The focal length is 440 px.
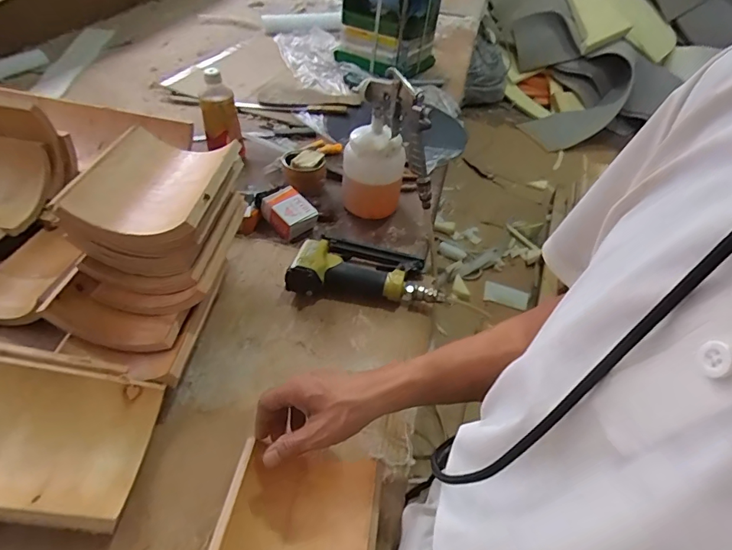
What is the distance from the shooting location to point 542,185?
2.438m

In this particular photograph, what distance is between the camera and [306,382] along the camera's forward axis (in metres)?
0.416

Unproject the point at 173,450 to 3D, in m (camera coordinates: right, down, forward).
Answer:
(-0.209, 0.191, 0.481)

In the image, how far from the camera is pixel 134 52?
123.0cm

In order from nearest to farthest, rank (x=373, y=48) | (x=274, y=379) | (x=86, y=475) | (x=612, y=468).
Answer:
(x=612, y=468), (x=86, y=475), (x=274, y=379), (x=373, y=48)

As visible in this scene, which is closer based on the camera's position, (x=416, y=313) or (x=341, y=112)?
(x=416, y=313)

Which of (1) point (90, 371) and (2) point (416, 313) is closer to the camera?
(1) point (90, 371)

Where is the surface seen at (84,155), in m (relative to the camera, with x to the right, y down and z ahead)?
(-0.458, -0.194, 0.721)

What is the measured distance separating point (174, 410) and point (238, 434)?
0.262ft

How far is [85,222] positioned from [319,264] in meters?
0.292

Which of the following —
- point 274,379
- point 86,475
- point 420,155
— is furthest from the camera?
point 420,155

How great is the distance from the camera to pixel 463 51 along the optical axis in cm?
152.1

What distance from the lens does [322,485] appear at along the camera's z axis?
0.459 meters

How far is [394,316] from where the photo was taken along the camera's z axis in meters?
0.644

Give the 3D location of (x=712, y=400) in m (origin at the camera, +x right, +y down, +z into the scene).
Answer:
(0.119, 0.043, 0.152)

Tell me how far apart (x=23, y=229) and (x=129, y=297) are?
233 mm

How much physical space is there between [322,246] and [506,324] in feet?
1.086

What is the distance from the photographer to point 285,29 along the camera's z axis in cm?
144.0

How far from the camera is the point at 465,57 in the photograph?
1518 millimetres

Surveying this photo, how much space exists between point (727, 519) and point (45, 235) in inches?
30.56

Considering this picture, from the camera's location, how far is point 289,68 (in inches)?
49.01

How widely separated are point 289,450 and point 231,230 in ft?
1.027
